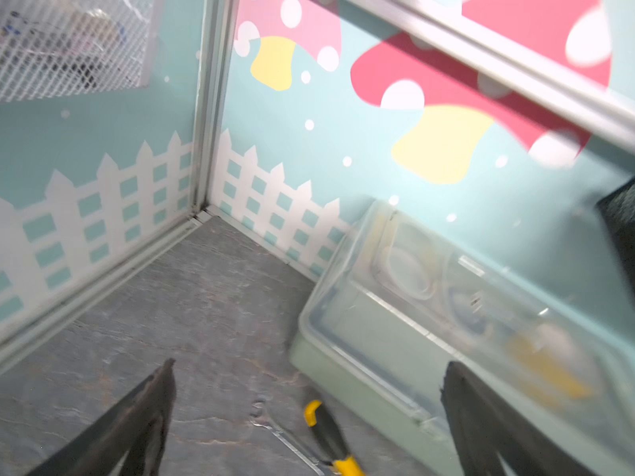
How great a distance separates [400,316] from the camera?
280 mm

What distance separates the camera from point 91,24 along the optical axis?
0.834 feet

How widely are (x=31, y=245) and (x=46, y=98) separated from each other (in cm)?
17.7

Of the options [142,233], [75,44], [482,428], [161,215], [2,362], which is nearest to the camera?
[482,428]

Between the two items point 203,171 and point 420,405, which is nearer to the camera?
point 420,405

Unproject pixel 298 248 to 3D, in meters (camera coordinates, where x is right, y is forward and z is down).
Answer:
(-0.041, 0.565, 0.019)

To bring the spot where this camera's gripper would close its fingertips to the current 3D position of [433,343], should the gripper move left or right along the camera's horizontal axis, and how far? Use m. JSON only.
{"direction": "right", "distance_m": 0.123}

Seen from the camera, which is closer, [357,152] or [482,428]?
[482,428]

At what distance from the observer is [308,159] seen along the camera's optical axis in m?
0.46

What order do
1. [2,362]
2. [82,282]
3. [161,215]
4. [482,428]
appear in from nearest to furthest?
1. [482,428]
2. [2,362]
3. [82,282]
4. [161,215]

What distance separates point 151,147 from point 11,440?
14.26 inches

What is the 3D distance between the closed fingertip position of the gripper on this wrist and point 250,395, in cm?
31.7

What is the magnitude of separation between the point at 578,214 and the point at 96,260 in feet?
2.31

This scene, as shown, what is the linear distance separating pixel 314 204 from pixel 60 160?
360 mm

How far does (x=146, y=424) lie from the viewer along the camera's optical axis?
0.265 feet

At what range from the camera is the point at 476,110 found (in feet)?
1.11

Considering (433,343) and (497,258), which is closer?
(433,343)

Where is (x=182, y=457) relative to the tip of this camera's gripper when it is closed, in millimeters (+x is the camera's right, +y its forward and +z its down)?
(-147, 199, 180)

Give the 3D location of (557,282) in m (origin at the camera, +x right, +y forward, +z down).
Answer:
(0.359, 0.419, 0.062)

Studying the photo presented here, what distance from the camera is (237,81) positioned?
43.0cm

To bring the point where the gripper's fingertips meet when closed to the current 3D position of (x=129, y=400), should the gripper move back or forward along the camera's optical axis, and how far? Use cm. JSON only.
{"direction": "back", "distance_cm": 2.0}

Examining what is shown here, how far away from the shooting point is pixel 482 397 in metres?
0.08

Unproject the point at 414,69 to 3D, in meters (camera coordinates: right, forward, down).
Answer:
(0.122, 0.340, -0.202)

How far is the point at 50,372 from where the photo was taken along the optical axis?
0.952 feet

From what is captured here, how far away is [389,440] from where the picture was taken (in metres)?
0.40

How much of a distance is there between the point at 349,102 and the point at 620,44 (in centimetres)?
27.5

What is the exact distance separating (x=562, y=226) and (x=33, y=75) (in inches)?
24.64
